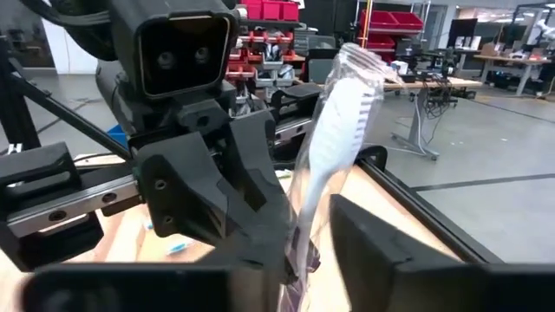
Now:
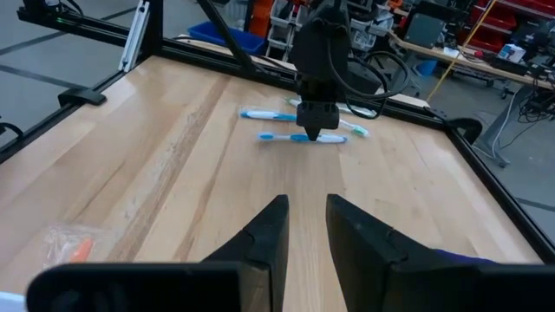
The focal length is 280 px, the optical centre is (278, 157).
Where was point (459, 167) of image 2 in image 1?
[378, 197]
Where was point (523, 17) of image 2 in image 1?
[397, 36]
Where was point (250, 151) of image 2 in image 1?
hidden
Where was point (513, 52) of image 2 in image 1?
[399, 66]
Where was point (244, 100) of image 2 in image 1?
hidden
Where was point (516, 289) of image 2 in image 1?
on the gripper
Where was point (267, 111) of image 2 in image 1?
hidden
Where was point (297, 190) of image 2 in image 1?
hidden
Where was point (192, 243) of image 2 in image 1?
out of view
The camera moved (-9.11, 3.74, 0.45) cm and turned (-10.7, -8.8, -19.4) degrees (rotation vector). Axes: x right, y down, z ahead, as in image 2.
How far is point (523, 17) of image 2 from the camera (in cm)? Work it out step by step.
In image 1: (397, 36)
Lens distortion: small
With the camera's turn undone = (397, 36) rotated by (10.7, 8.8, 19.4) degrees = (518, 19)
Disparity in x = 518 − 523 = -5 px, too small to triangulate
Estimated depth ≈ 373.9 cm
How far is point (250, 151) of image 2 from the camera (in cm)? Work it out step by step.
In image 1: hidden, so can't triangulate
Estimated depth ≈ 44.0 cm
